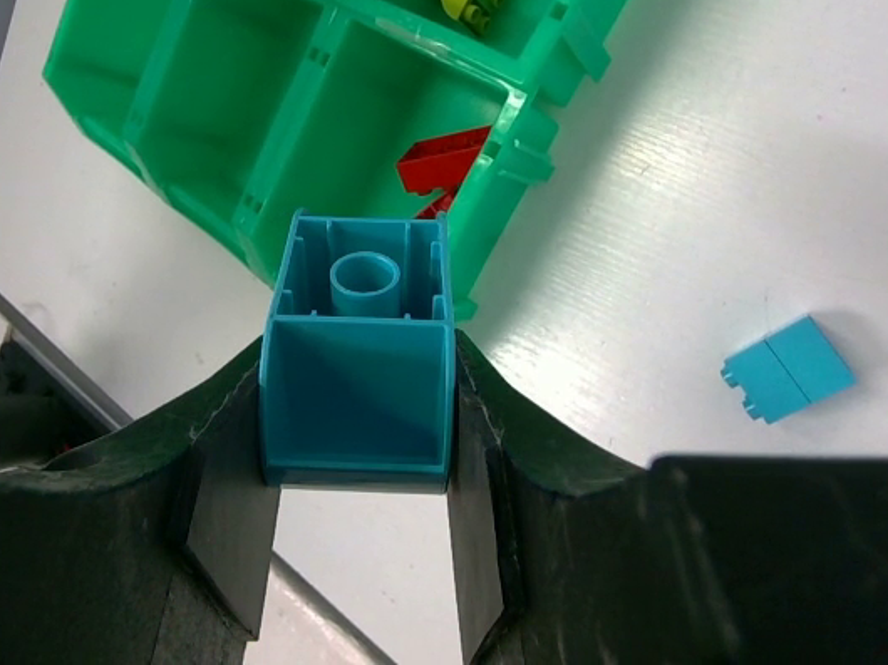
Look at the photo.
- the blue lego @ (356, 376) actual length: 5.7 cm
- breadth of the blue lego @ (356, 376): 3.4 cm
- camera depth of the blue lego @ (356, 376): 12.5 cm
